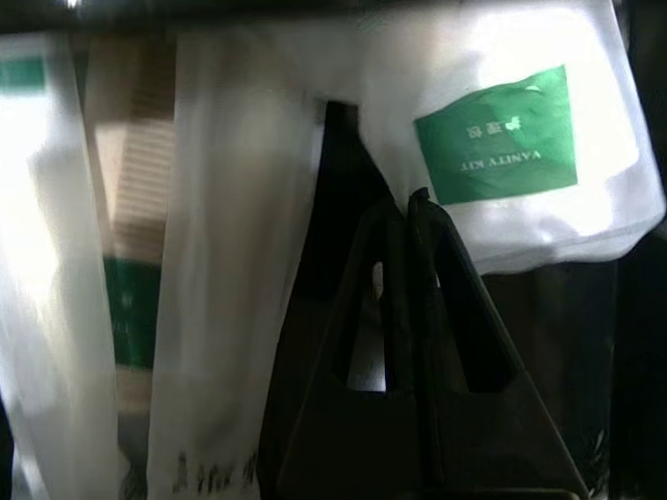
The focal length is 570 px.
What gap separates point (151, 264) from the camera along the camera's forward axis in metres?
0.128

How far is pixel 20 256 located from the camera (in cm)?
12.2

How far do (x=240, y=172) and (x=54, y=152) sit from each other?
3.7cm

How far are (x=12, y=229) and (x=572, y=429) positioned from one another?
0.155 m

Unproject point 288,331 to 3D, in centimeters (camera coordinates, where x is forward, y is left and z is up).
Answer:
(14.1, 1.1, -2.0)

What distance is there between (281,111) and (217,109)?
0.044 ft

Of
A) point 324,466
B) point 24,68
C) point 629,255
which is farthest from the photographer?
point 629,255

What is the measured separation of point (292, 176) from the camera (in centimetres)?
12.5

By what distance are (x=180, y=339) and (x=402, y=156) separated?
0.063 metres

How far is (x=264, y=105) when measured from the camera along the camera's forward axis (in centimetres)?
12.1

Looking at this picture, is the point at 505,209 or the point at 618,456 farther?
the point at 618,456

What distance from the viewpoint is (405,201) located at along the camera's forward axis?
0.125 m

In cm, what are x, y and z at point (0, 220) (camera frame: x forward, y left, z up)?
(12.0, 6.9, 0.6)

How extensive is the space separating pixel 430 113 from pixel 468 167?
14 millimetres

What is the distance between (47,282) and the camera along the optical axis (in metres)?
0.124

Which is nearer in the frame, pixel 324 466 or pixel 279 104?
pixel 324 466

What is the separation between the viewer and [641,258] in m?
0.146

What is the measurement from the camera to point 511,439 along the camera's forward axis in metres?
0.073

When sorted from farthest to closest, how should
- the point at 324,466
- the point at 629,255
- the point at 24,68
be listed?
the point at 629,255
the point at 24,68
the point at 324,466

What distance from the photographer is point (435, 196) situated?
0.409 feet

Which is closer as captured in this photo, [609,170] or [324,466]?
[324,466]

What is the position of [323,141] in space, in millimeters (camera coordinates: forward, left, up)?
(129, 2, 25)

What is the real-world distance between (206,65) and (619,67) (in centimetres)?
8.8
